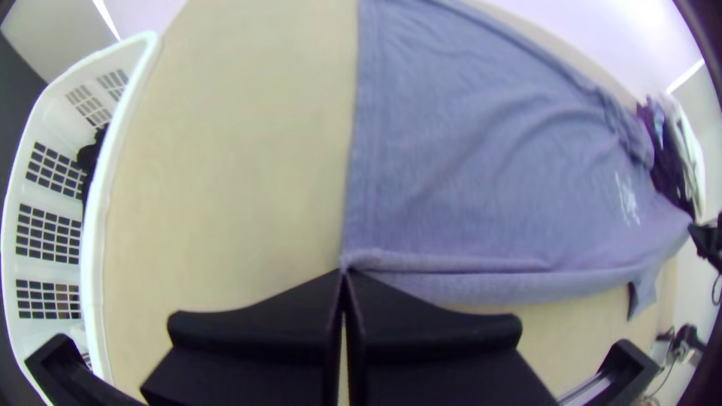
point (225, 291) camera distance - 16.2 cm.
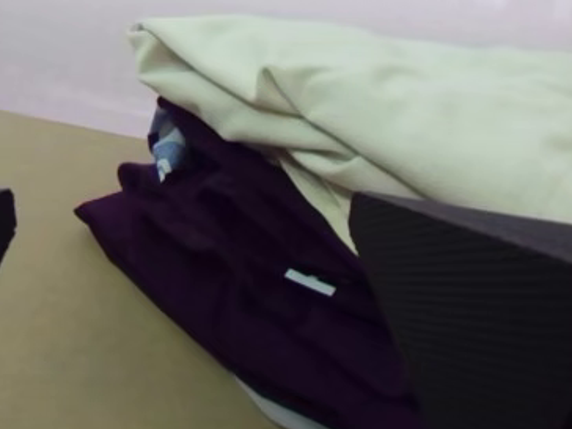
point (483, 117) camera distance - 22.4 cm.
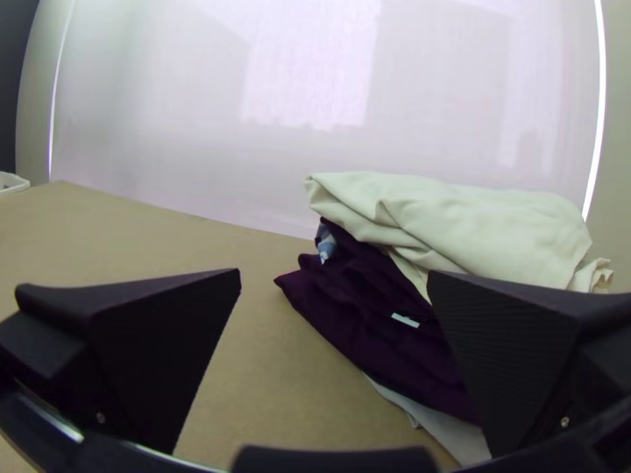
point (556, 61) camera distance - 45.5 cm.
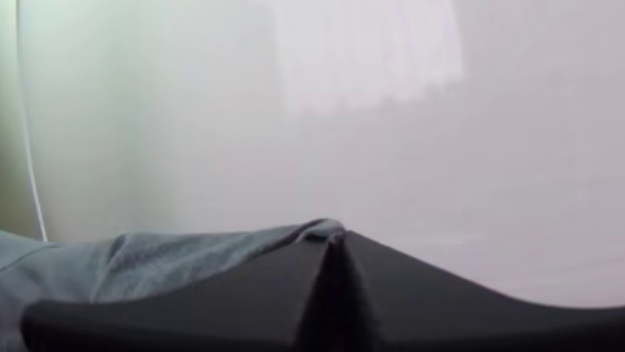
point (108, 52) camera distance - 97.4 cm.
